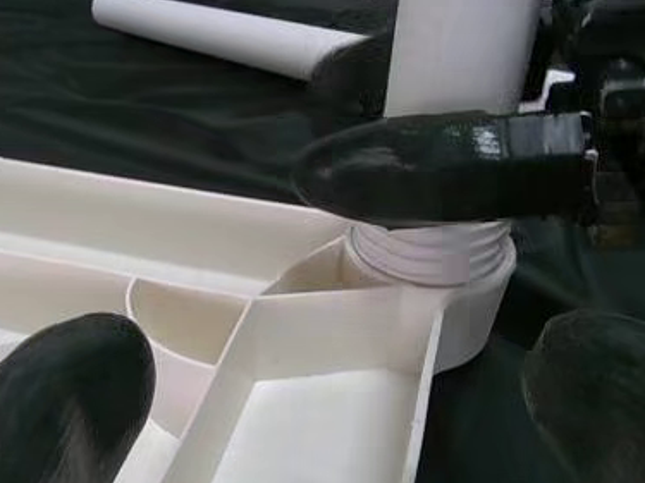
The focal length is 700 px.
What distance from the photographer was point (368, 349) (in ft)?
0.771

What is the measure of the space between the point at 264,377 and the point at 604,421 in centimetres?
16.0

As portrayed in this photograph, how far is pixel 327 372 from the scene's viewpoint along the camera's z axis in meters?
0.236

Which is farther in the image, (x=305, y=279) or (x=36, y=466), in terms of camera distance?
(x=305, y=279)

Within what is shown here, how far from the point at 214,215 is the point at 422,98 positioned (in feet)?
0.273

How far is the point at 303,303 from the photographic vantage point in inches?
8.83

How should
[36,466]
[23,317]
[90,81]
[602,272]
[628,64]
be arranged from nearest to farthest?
[36,466]
[628,64]
[23,317]
[602,272]
[90,81]

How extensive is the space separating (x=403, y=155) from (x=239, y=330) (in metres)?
0.078

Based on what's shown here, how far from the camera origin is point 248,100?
1.487ft

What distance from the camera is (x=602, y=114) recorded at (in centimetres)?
17.9

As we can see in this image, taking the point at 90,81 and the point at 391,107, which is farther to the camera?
the point at 90,81

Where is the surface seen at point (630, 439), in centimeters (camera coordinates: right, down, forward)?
(3.5, 2.2, 7.8)

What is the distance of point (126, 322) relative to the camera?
95mm

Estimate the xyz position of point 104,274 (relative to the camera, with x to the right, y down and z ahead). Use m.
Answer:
(-0.073, 0.011, 0.229)

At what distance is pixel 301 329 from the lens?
0.228m

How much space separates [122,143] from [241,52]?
0.377 ft

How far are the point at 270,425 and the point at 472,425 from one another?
72mm

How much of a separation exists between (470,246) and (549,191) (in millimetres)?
49

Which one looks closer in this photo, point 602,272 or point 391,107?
point 391,107

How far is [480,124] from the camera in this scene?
177mm

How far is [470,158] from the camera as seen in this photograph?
17.5 centimetres

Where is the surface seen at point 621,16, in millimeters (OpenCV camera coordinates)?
(73, -55, 181)

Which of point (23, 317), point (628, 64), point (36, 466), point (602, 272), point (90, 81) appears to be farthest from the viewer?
point (90, 81)
